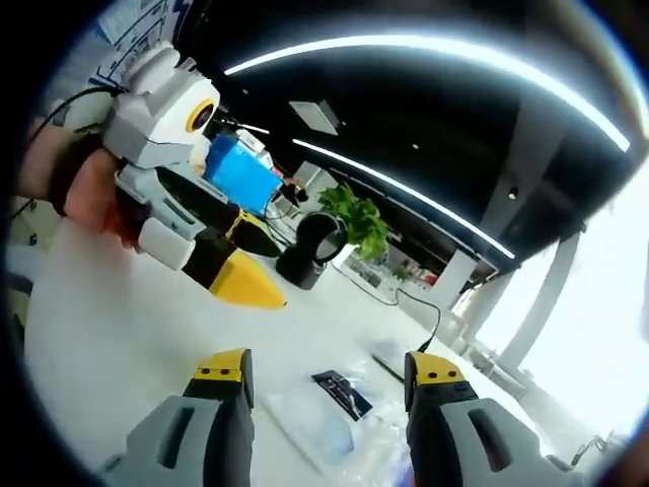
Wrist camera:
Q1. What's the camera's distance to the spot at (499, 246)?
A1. ~3.23 metres

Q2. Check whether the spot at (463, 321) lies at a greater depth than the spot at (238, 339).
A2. yes

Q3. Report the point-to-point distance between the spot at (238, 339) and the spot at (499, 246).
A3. ~4.40 metres

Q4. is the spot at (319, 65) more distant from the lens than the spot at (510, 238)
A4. no

